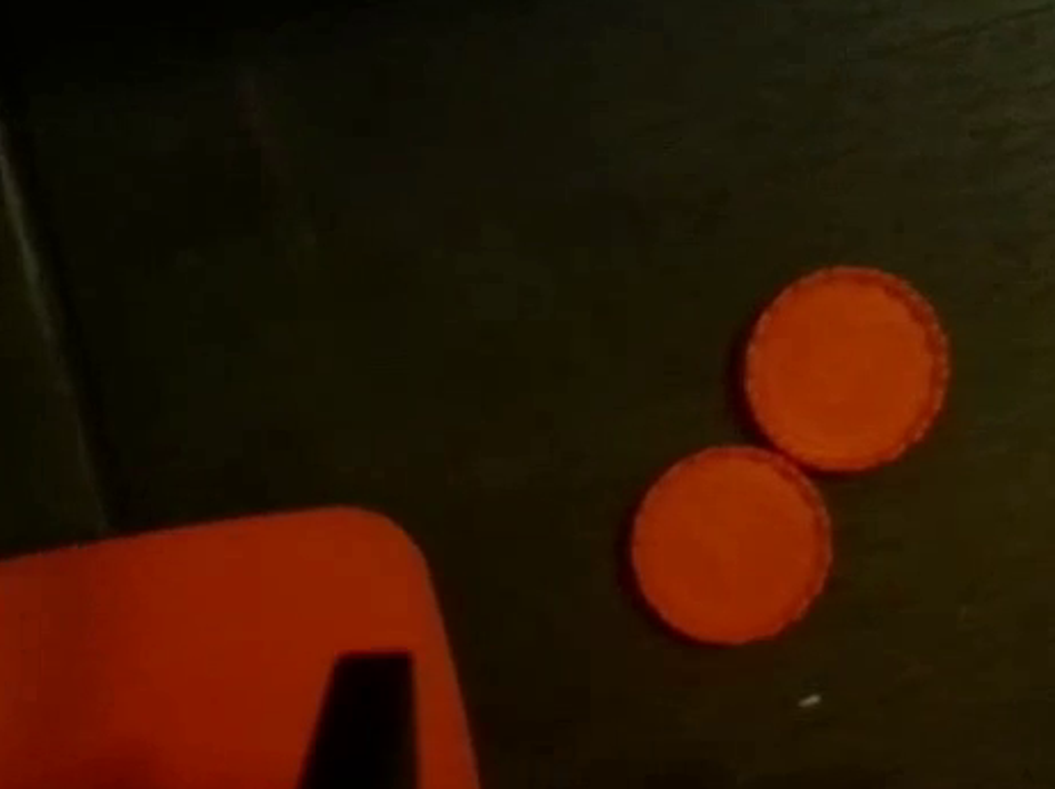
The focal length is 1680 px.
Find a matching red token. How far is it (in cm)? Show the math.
Position in the image: (847, 367)
Edge pixels: (780, 452), (912, 288)
Apparent size = √((912 − 780)² + (452 − 288)²) = 211 px
Physical size ≈ 3.3 cm
Distance = focal length × physical size ÷ apparent size = 1680 × 3.3 ÷ 211 = 26.3 cm
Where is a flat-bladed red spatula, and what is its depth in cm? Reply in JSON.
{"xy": [163, 689], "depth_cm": 26.5}
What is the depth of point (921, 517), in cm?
27.0
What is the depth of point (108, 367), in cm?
26.1
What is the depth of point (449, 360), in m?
0.263
